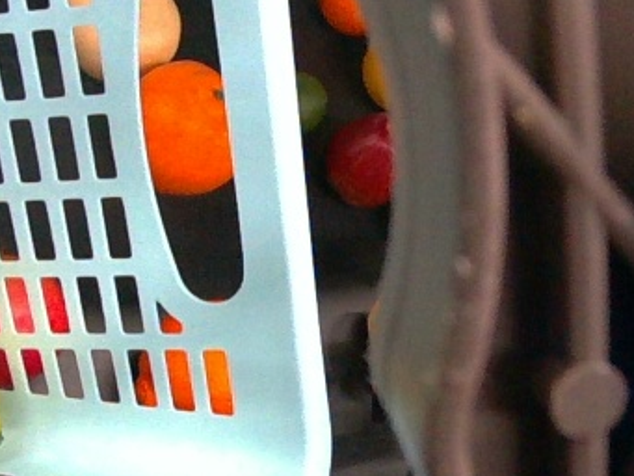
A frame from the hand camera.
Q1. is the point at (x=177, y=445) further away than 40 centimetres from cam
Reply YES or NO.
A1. NO.

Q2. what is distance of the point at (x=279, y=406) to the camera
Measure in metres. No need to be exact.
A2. About 0.24 metres.

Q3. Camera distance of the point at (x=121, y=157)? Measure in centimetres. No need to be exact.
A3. 25 centimetres, roughly.

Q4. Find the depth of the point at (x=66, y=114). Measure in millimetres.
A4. Somewhere near 256 millimetres.

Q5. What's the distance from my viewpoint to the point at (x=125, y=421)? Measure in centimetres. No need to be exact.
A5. Its depth is about 26 centimetres.

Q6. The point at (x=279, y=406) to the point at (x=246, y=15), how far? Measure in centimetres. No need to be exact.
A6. My estimate is 12 centimetres.

